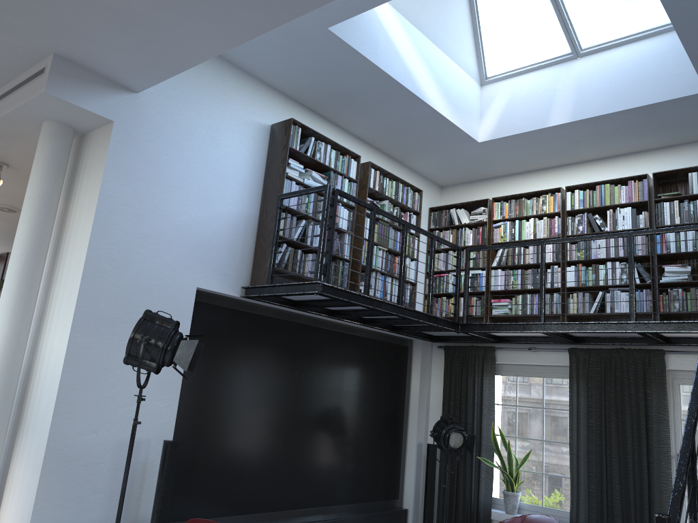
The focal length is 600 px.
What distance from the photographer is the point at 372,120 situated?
644cm

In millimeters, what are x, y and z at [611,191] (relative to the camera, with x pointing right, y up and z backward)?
(2792, 493, -6434)

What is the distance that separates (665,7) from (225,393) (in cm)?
461

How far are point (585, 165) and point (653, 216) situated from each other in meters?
1.06

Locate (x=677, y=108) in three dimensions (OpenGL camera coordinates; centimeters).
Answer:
(306, 120, -564)

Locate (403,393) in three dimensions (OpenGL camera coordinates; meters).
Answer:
(0.65, -1.89, -7.28)

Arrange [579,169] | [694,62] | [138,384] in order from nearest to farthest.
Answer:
[138,384]
[694,62]
[579,169]

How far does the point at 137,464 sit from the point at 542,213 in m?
4.87

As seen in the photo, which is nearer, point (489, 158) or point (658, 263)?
point (658, 263)

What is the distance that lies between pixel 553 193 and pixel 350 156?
7.98ft

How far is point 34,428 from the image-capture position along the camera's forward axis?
13.7 ft

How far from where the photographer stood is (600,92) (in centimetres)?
595

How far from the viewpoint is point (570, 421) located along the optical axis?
20.6 feet

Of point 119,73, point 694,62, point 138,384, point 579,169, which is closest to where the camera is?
point 138,384

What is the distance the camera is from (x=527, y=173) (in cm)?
743

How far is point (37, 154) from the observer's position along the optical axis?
15.3 feet

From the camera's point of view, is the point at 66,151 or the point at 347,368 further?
the point at 347,368

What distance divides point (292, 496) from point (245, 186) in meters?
2.98

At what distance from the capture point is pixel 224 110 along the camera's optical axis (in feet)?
17.9

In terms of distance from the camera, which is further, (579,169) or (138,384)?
(579,169)

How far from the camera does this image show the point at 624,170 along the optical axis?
6.65m

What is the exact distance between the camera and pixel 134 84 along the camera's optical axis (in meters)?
4.67

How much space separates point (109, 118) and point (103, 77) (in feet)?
1.01
